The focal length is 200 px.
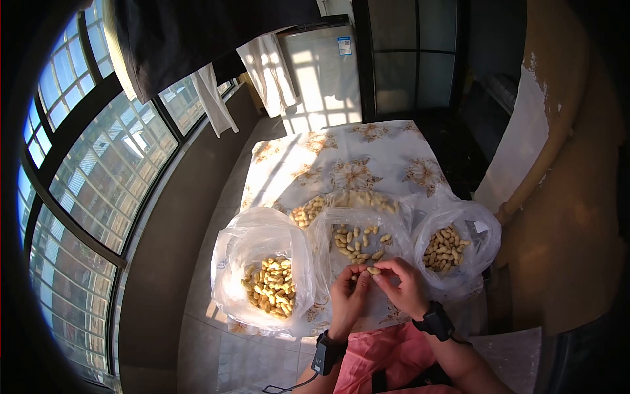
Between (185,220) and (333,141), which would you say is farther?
(185,220)

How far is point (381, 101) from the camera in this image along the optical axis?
1188 millimetres

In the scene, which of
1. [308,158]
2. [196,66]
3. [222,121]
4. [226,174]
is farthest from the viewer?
[226,174]

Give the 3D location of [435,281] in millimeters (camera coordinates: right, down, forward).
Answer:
(198, 161, 301)

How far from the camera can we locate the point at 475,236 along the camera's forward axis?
37.3 cm

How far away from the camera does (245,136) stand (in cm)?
172.4

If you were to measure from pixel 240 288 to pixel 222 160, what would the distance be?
4.240ft

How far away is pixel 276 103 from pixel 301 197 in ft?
2.402

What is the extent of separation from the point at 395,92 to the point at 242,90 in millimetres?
1443

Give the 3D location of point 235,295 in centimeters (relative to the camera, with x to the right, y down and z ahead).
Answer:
(-19.9, 22.5, 36.5)

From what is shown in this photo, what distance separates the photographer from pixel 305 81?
3.391ft

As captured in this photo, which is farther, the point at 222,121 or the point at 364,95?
the point at 364,95

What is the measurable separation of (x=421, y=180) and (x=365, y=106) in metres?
0.881

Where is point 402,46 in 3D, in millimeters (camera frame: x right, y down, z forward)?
(455, -876, 905)

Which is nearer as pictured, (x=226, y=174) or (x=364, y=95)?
(x=364, y=95)

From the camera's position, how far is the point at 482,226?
0.354 metres

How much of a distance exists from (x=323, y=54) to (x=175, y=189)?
3.718 feet

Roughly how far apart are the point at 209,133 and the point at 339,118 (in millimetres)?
935

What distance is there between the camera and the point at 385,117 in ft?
4.240

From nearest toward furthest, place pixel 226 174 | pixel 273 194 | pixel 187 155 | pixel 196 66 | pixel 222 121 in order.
pixel 196 66 < pixel 273 194 < pixel 222 121 < pixel 187 155 < pixel 226 174

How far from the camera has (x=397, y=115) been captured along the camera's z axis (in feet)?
4.244

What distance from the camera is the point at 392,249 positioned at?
41.2 cm

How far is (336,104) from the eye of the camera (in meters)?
1.149
